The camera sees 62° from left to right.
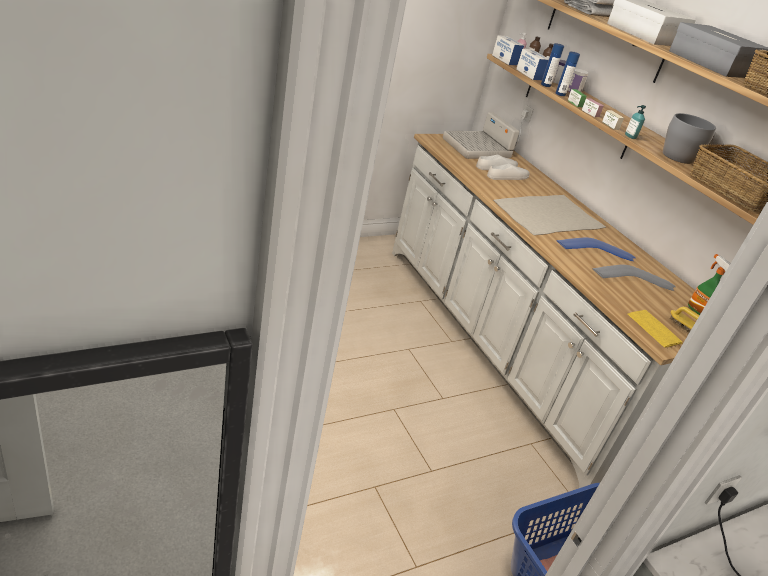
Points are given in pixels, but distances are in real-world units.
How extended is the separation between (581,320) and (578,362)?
0.22 meters

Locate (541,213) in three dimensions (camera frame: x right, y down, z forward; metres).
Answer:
(0.832, -0.394, 3.391)

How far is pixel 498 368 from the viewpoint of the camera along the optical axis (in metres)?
3.53

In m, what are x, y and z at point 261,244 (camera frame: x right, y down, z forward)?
(-0.113, -0.040, 0.592)

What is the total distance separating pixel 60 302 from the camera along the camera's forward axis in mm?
543

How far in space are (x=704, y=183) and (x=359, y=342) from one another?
6.276 feet

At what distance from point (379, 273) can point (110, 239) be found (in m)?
3.73

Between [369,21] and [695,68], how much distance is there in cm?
257.3

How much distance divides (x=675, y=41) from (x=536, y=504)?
2.02 metres

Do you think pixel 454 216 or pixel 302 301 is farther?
pixel 454 216

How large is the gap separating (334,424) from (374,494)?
1.399ft

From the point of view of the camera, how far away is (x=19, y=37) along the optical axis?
0.42 m

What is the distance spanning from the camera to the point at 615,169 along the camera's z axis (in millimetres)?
3385

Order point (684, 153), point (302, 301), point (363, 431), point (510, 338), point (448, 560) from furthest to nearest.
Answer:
point (510, 338) > point (363, 431) > point (684, 153) > point (448, 560) > point (302, 301)

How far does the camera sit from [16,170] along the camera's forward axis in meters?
0.47

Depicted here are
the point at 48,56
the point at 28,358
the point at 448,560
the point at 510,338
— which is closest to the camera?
the point at 48,56

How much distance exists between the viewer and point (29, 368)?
0.55 m

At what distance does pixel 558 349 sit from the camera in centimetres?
305.3

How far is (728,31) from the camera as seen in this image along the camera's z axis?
2759mm

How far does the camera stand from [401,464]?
298.1 cm

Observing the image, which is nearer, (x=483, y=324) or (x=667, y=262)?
(x=667, y=262)

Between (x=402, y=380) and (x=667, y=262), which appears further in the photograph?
(x=402, y=380)

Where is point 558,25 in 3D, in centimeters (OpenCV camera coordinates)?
(98.8, -148.7, 363.6)
